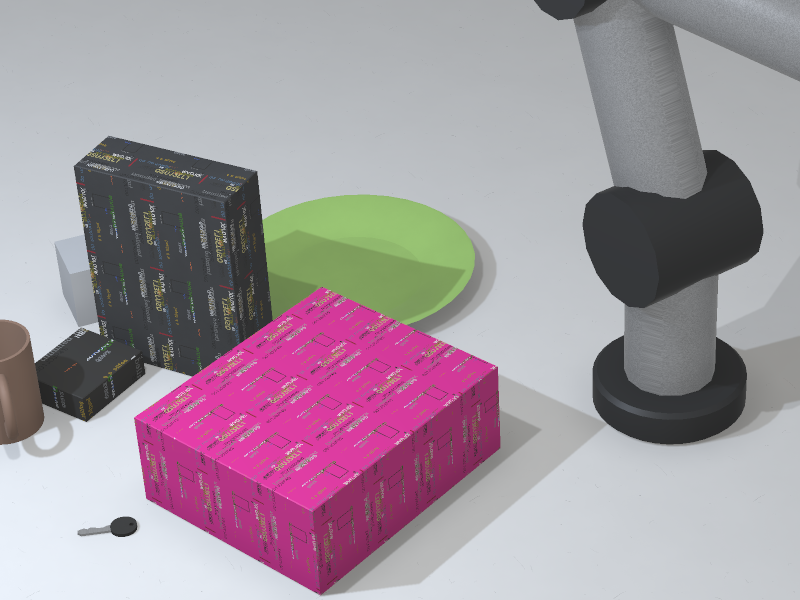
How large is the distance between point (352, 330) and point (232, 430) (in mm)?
169

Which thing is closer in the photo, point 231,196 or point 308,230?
point 231,196

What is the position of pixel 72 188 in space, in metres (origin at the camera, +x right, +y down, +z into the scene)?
(-0.349, -0.119, 2.411)

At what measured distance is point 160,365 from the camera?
2.14 m

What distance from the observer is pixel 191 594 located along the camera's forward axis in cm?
188.1

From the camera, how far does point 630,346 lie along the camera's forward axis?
200.7 centimetres

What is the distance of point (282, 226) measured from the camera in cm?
230.1

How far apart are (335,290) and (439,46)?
1.649 ft

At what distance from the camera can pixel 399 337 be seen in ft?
6.58

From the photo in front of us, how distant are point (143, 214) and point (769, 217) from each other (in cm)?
65.9

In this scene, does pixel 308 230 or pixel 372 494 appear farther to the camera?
pixel 308 230

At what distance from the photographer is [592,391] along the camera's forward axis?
6.776 feet

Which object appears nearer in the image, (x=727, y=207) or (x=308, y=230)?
(x=727, y=207)

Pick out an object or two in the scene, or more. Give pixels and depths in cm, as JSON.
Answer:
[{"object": "box", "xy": [87, 373], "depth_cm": 209.2}, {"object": "key", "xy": [114, 528], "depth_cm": 195.0}]

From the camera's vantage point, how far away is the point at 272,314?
2175mm

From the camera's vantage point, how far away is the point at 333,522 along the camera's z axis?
1.85 metres

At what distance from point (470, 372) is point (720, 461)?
236 mm

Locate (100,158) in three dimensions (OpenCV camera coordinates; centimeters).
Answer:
(-27.2, -12.8, 205.4)
